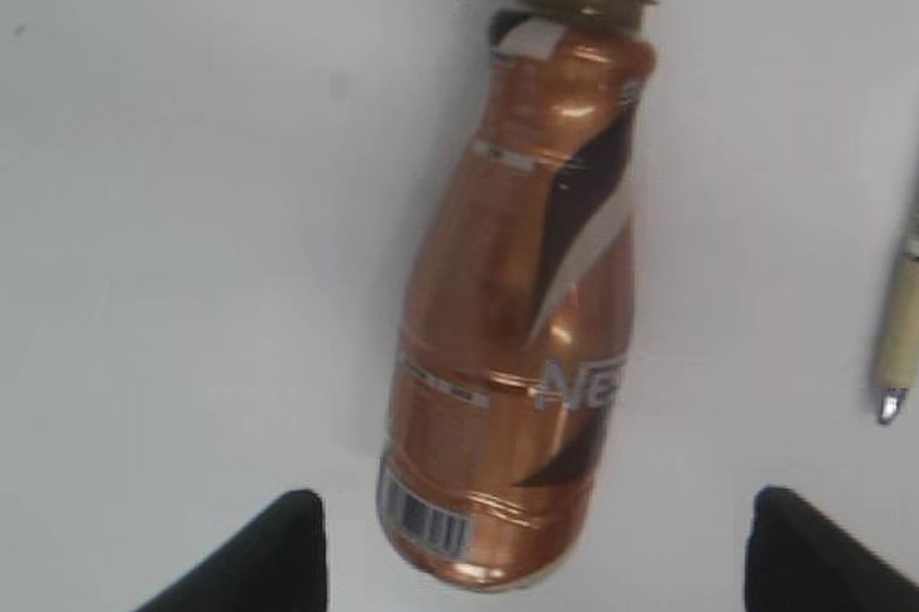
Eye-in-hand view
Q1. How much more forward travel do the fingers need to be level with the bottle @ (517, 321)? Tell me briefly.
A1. The bottle @ (517, 321): 2.6 in.

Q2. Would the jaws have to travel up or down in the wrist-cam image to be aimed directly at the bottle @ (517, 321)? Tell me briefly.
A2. Should be up.

